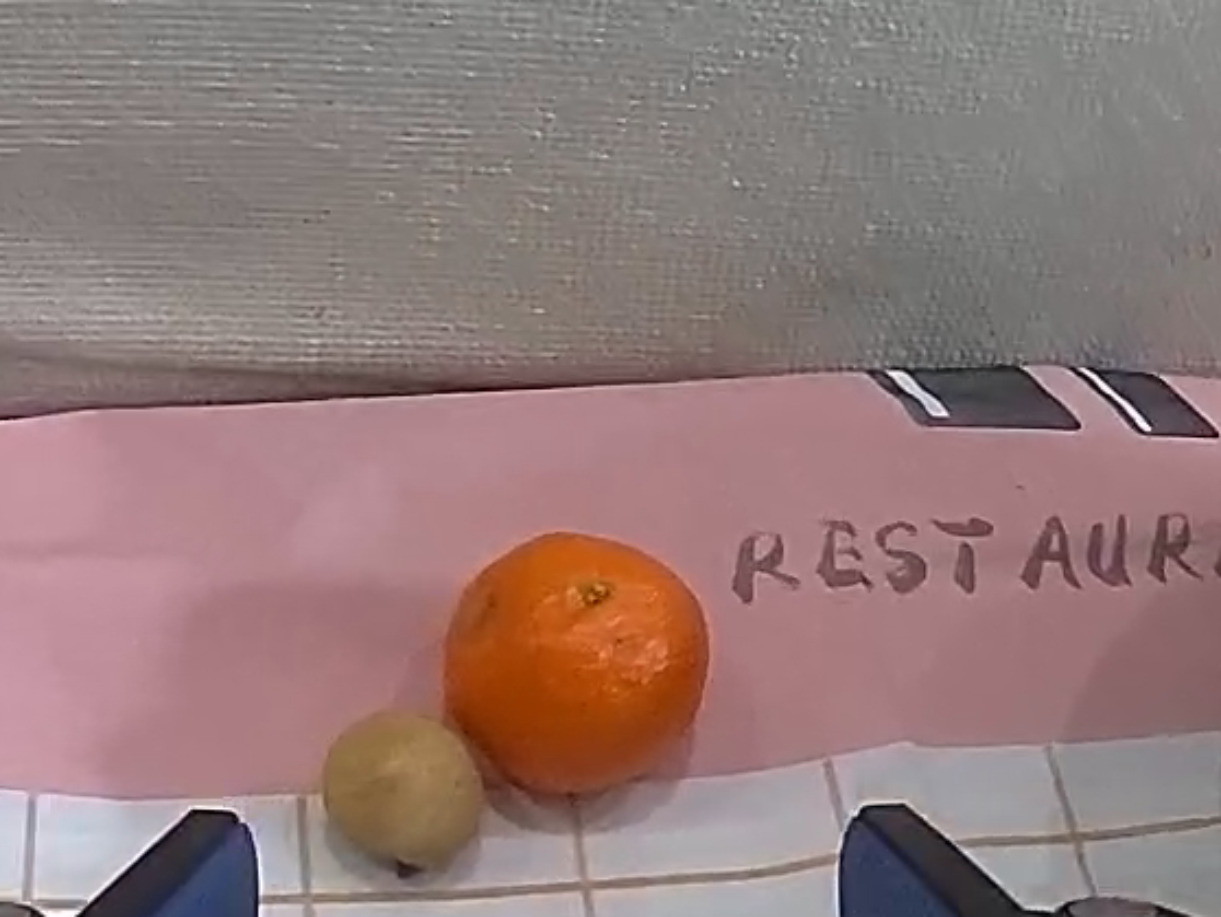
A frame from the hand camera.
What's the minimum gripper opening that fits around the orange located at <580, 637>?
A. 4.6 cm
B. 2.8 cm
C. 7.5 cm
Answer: A
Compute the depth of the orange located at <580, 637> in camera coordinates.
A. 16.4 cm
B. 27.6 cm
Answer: B
